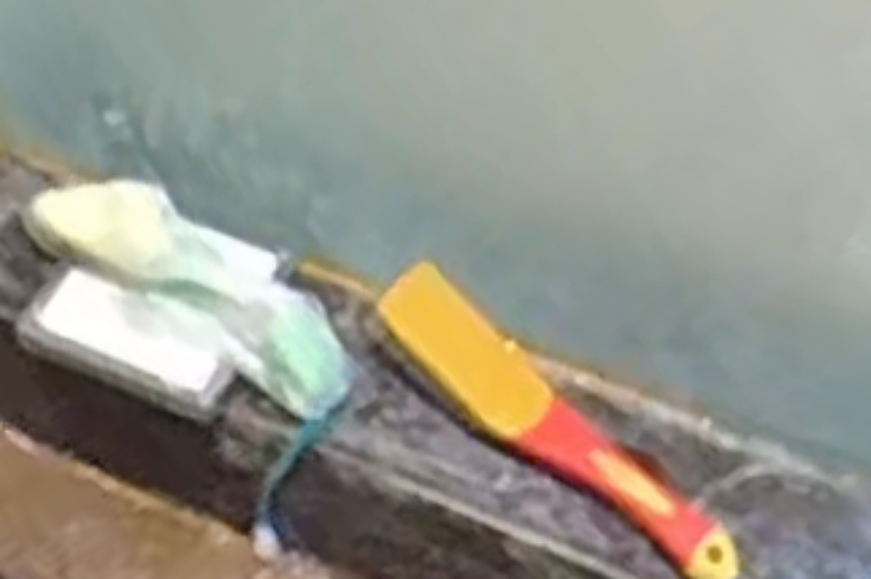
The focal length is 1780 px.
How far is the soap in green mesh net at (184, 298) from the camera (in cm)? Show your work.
Edges: (33, 196), (351, 386)
Actual size ≈ 15.0 cm
Size in the image = √((351 - 33)² + (386 - 196)²) = 370 px
Distance from the camera = focal length × actual size / size in the image = 1780 × 15.0 / 370 = 72.2 cm
